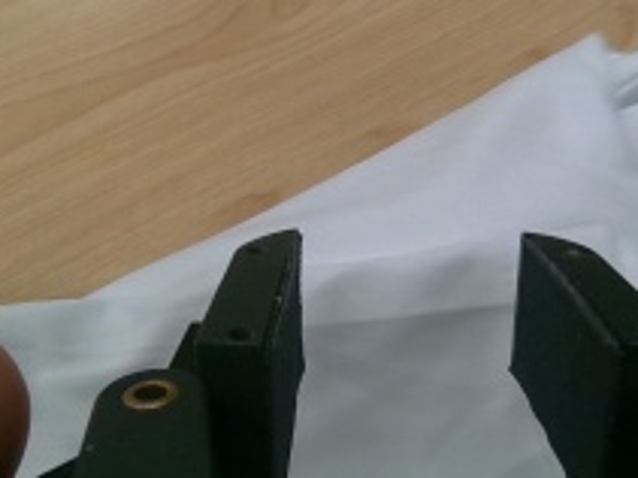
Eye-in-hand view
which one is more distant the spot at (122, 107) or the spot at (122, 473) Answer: the spot at (122, 107)
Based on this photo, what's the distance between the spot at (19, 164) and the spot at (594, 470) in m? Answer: It comes to 0.151 metres.
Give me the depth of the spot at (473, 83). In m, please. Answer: That's 0.173 metres.
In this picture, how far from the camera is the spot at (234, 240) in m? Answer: Roughly 0.152 metres.
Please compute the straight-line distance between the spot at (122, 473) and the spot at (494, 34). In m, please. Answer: Around 0.159 metres, point to point.
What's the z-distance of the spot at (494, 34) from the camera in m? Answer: The spot at (494, 34) sits about 0.183 metres away.
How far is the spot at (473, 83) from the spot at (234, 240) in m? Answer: They're about 0.077 metres apart.
